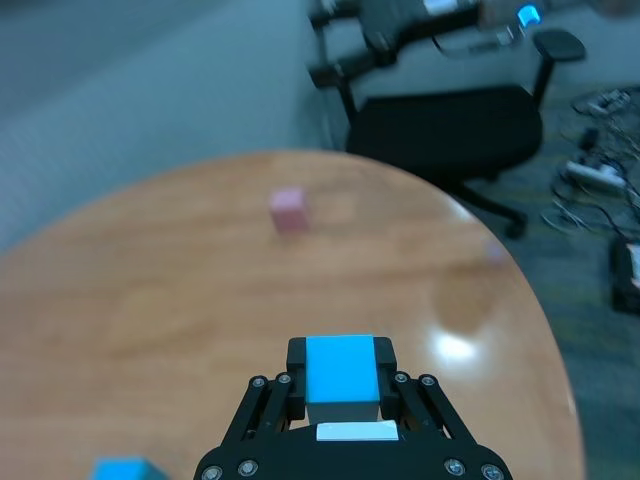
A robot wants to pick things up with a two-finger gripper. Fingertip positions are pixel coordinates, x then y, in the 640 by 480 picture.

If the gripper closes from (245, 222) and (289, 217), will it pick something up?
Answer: No

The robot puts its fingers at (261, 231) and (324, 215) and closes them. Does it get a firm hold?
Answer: Yes

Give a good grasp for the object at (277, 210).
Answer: [[267, 219], [319, 215]]

